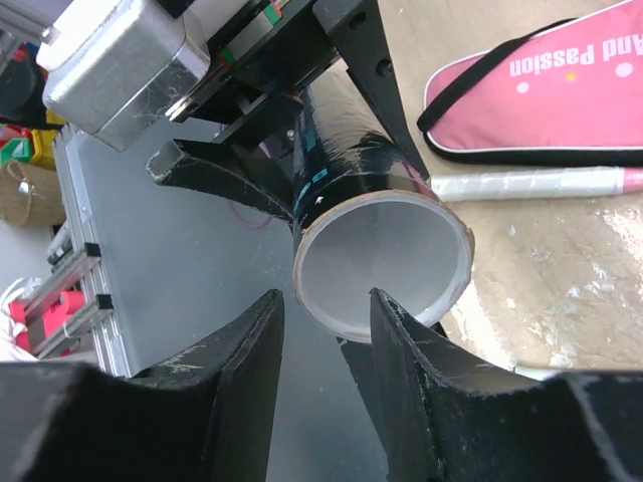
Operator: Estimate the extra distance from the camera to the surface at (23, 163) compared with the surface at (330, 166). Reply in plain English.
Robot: The depth of the surface at (23, 163) minus the depth of the surface at (330, 166) comes out to 197.4 centimeters.
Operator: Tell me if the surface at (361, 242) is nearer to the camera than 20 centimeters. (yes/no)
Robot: Yes.
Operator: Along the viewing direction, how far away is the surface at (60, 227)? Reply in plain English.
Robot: The range from the camera to the surface at (60, 227) is 230.2 centimeters.
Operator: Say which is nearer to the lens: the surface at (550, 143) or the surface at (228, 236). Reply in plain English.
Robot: Depth-wise, of the surface at (550, 143) and the surface at (228, 236), the nearer is the surface at (550, 143).
